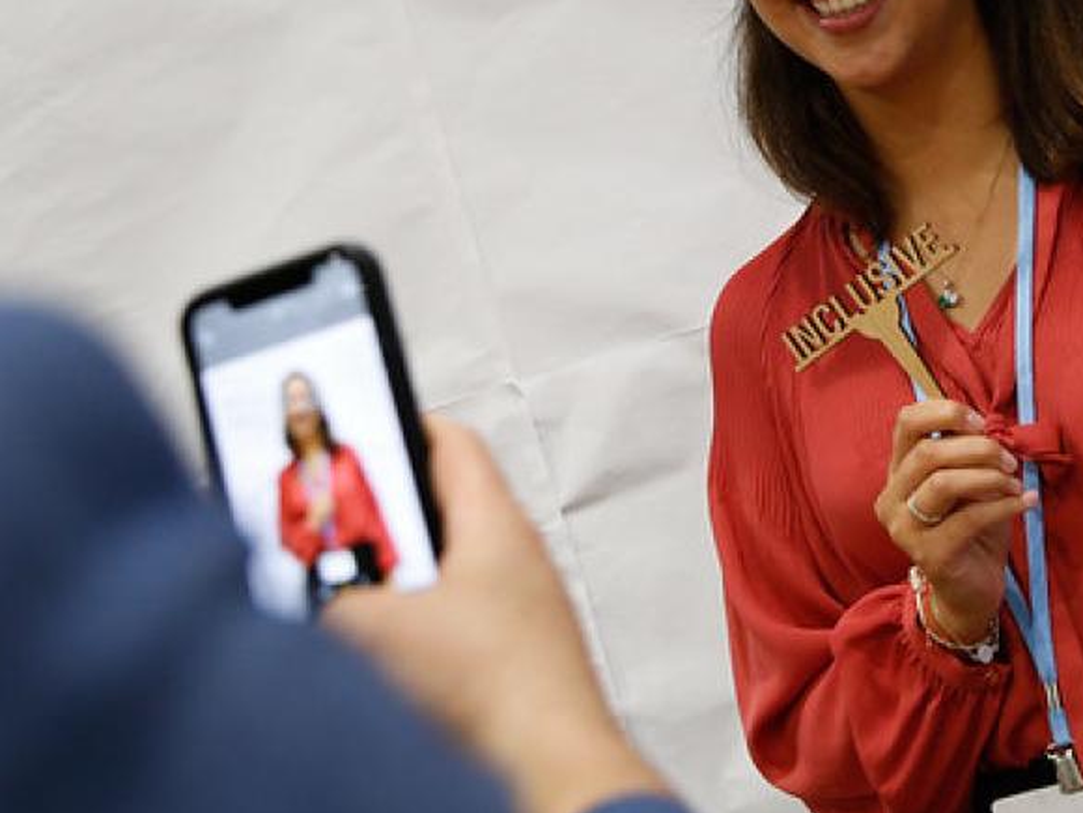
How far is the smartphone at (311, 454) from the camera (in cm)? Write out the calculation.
Opposite edges: (273, 263), (353, 587)
Actual size across the line of sight ~ 13.2 cm
Size in pixels = sqrt((353 - 273)**2 + (587 - 263)**2) = 334 px
Focal length ~ 2360 px
Depth = focal length * actual size / size in pixels = 2360 * 13.2 / 334 = 93.3 cm
